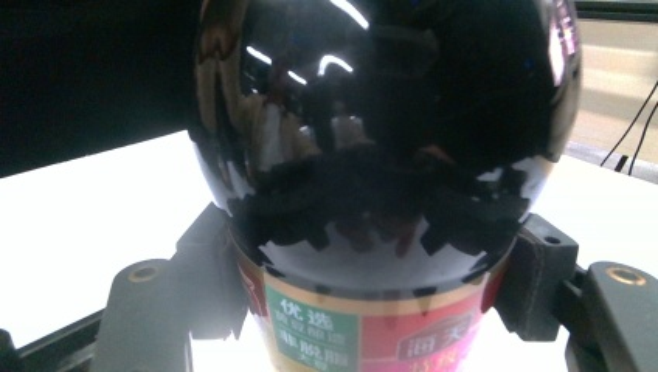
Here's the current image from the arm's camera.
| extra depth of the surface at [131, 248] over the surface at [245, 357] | 78 millimetres |
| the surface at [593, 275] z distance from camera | 63 millimetres |
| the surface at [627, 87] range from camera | 1042 millimetres |
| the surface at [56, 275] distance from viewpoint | 238 millimetres |
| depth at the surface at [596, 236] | 244 millimetres |
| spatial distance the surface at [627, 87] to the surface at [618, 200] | 1044 millimetres |
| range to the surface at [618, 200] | 305 millimetres |
